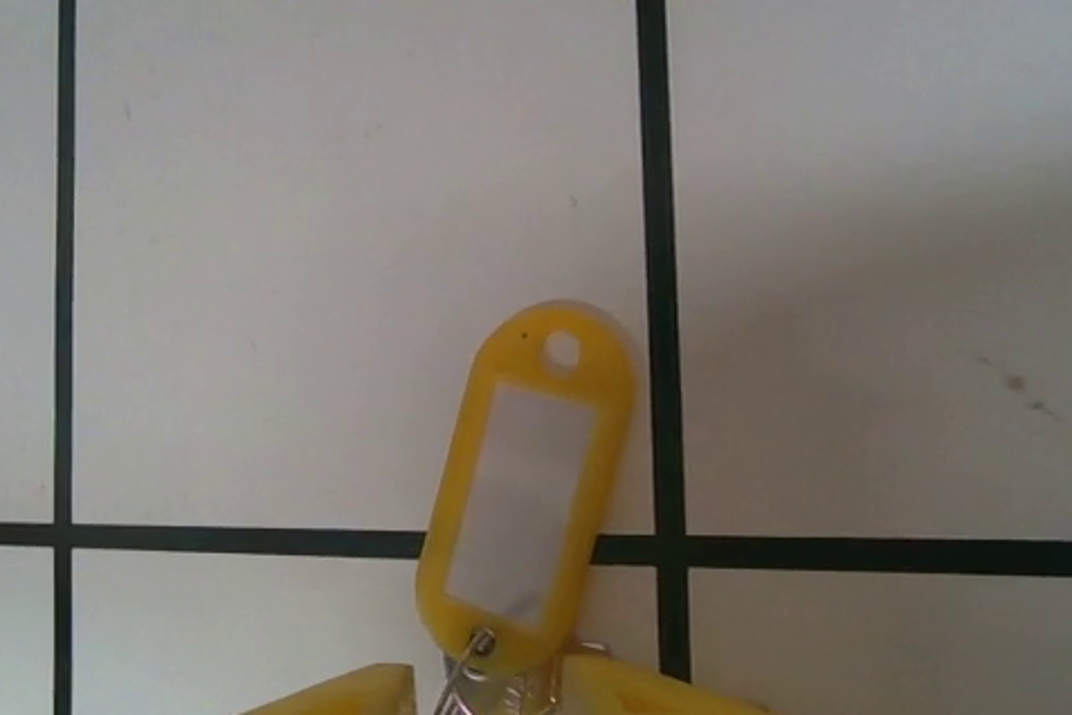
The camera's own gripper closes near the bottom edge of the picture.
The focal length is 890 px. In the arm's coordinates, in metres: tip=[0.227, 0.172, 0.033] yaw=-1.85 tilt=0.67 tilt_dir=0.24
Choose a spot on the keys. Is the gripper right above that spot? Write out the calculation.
Keys: pixel (522, 498)
Spot straight below the gripper: (551, 666)
Gap right in the image ≈ -0.003 m
Gap up in the image ≈ 0.022 m
Image right, in the arm's axes = (cos(yaw), sin(yaw)) = (cos(-1.85), sin(-1.85)) = (-0.276, -0.961)
Image up, in the arm's axes = (-sin(yaw), cos(yaw)) = (0.961, -0.276)
Move = gap right × image right + gap up × image up = -0.003 × (-0.276, -0.961) + 0.022 × (0.961, -0.276) = (0.022, -0.003) m
Target = tip + move = (0.227, 0.172) + (0.022, -0.003) = (0.249, 0.169) m
Length of the move = √(0.022² + (-0.003)²) = 0.022 m
Lined up (within 0.02 m)? 0.022 ≥ 0.02, so no
